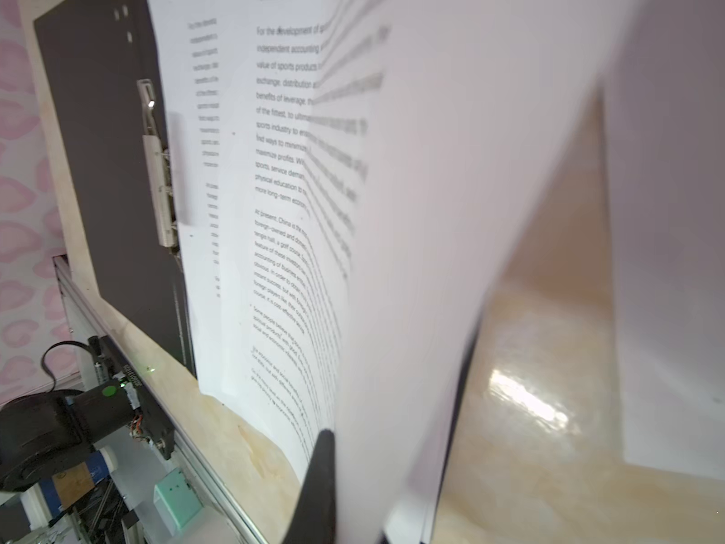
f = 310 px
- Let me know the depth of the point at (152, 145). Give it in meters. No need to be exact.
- 0.19 meters
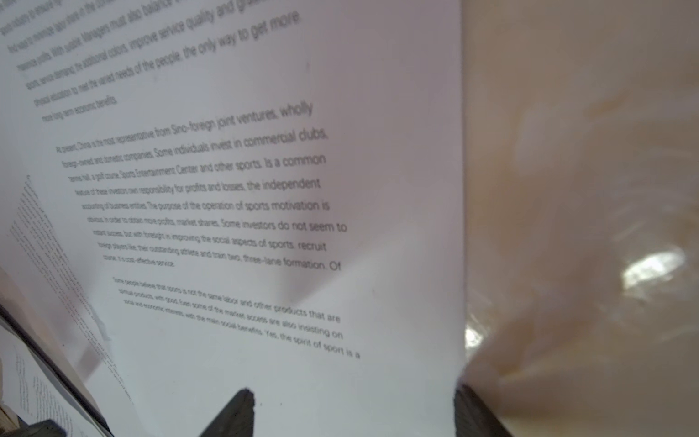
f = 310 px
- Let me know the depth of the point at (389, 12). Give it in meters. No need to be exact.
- 0.07 meters
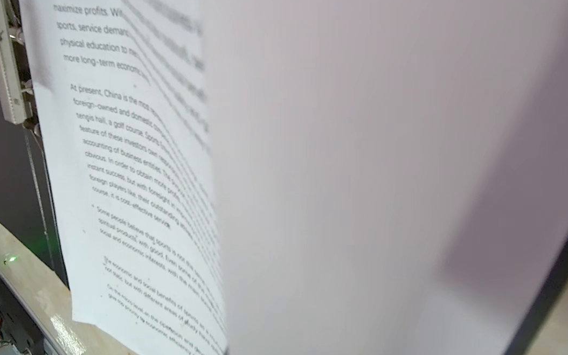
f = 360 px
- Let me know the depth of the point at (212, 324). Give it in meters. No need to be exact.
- 0.17 meters
